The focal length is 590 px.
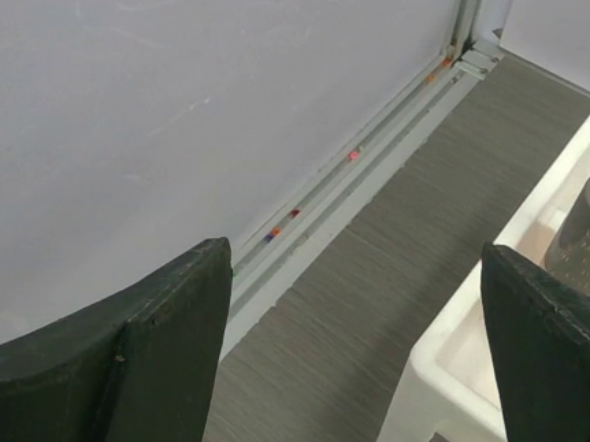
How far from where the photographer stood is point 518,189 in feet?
1.956

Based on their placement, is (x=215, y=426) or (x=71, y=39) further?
(x=215, y=426)

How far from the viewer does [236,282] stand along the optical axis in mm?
571

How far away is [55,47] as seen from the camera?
1.055 feet

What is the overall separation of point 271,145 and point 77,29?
249 millimetres

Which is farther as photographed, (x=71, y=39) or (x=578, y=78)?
(x=578, y=78)

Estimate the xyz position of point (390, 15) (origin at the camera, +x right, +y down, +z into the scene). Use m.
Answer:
(0.100, -0.213, 0.595)

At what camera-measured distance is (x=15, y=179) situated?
353 mm

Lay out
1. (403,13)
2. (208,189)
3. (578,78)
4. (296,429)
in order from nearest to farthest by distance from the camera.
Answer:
(296,429) < (208,189) < (403,13) < (578,78)

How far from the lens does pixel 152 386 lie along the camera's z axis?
9.9 cm

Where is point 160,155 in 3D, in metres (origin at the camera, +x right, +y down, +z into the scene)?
(-0.095, -0.048, 0.438)

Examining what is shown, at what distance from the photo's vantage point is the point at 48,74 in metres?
0.328

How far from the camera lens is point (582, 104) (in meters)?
0.666

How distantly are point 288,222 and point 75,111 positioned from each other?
29.5 centimetres

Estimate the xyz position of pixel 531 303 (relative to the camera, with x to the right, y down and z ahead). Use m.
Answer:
(0.042, 0.015, 0.101)

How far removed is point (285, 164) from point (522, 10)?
1.201 feet

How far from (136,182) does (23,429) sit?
1.256ft

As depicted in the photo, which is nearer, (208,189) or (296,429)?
(296,429)

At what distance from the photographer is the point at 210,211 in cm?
53.5

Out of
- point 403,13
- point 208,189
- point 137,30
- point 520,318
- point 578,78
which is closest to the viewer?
point 520,318

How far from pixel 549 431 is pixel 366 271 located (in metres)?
0.455

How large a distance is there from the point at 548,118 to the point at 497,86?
0.073m

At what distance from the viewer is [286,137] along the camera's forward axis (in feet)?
1.865
